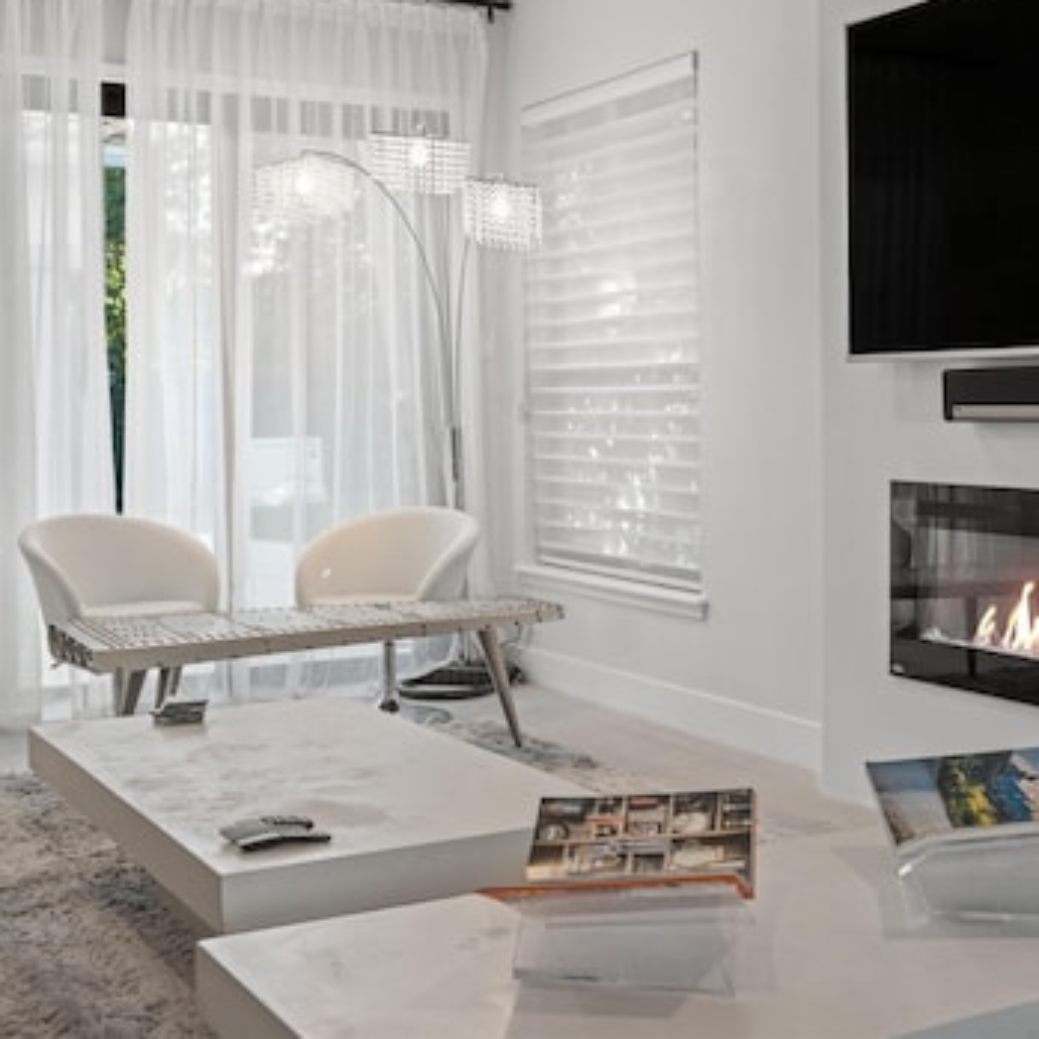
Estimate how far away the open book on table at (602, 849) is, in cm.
177.2
